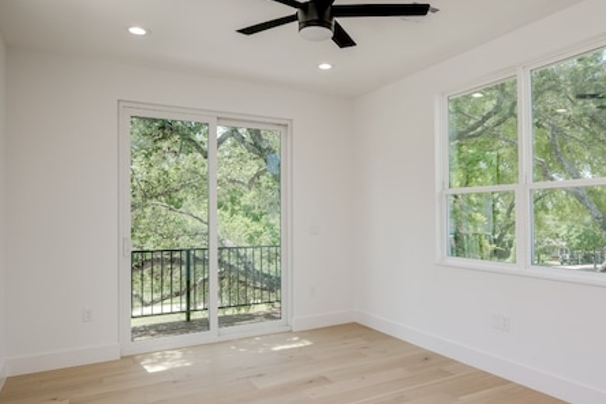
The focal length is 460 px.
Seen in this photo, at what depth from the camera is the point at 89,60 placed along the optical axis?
4.08 meters

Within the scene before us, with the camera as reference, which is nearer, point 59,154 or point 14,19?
point 14,19

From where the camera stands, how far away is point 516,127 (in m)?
3.37

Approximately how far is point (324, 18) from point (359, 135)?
2.79 m

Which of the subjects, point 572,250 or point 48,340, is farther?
point 48,340

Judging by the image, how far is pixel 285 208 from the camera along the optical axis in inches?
194

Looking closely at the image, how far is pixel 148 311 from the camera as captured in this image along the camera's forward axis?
14.3 ft

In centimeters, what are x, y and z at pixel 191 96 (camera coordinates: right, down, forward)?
(-104, -100, 444)

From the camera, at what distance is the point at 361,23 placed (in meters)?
3.16

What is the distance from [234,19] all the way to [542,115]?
7.49 ft

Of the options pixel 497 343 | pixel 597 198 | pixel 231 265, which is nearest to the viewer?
pixel 597 198

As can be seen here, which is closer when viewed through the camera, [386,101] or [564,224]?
[564,224]

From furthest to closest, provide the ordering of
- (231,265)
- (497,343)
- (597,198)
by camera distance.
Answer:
(231,265), (497,343), (597,198)

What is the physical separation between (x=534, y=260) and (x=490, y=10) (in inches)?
70.1

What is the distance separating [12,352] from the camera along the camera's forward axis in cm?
376

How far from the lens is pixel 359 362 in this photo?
3.75 meters

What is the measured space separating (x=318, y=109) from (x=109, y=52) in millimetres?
2113

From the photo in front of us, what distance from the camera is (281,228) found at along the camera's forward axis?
4956 millimetres

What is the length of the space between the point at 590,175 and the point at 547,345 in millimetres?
1198

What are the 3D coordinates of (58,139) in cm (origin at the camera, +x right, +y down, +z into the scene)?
(-201, -51, 397)

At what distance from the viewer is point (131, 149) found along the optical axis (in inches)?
169

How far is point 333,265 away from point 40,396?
114 inches

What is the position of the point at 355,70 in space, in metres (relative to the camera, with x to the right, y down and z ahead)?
(0.49, -1.21, 4.20)
